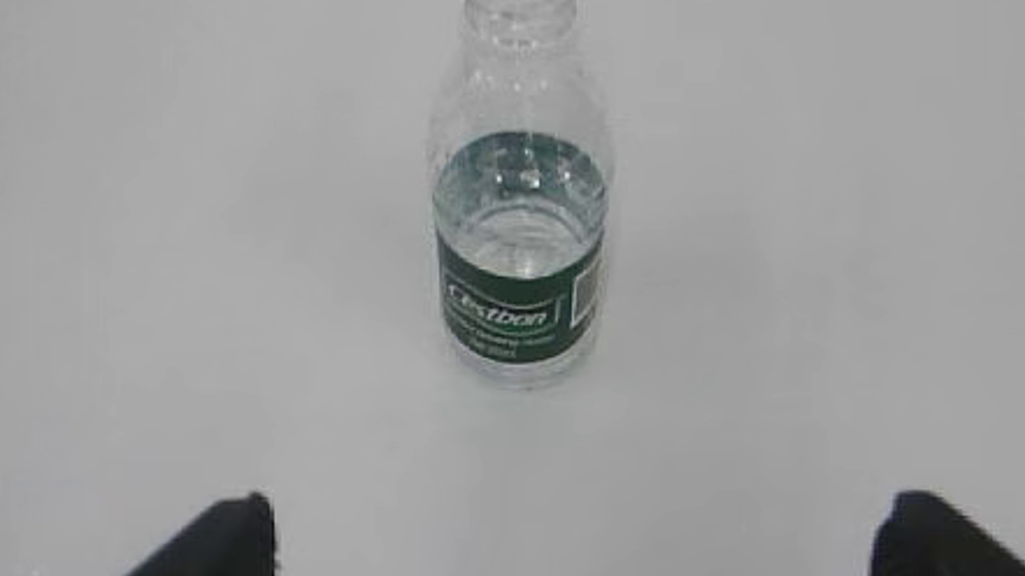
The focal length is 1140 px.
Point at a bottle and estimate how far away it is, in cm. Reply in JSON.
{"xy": [517, 140], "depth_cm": 32.6}
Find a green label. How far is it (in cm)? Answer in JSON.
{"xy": [507, 319], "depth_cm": 37.5}
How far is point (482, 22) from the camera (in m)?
0.300
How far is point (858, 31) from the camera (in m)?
0.541
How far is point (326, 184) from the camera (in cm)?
47.6
